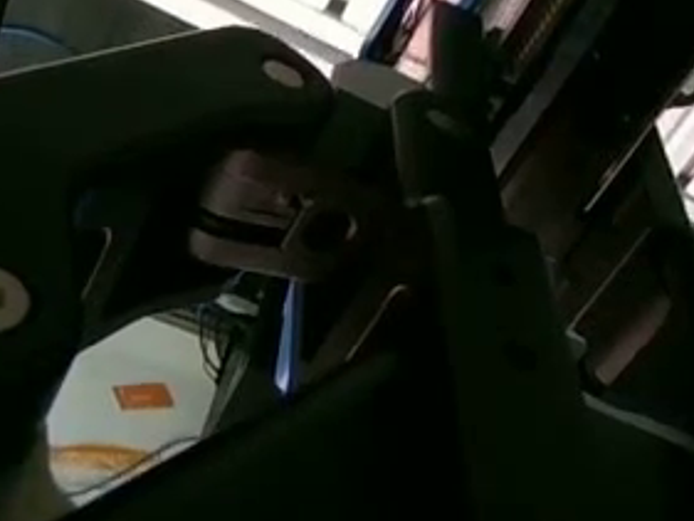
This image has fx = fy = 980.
depth reading for pixel 440,319 (centimeters):
8.5
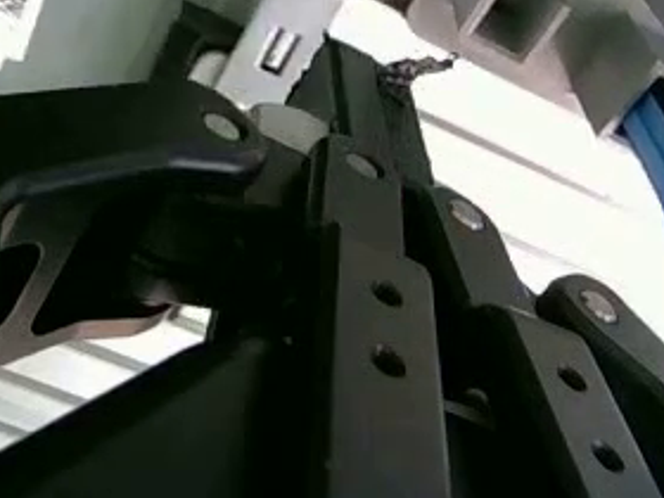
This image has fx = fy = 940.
depth reading for pixel 36,96 (centimeters):
10.0
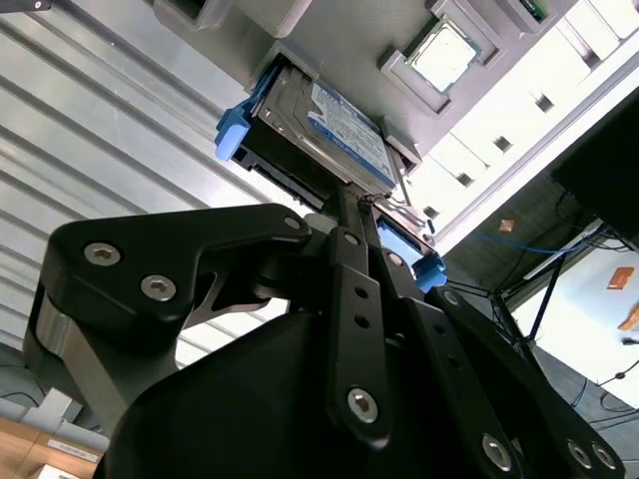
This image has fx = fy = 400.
depth reading for pixel 196,399 (centimeters):
6.0
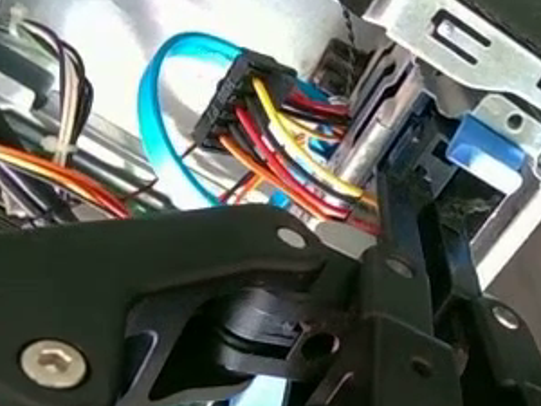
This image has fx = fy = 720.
depth reading for pixel 222,110 (centimeters):
17.6
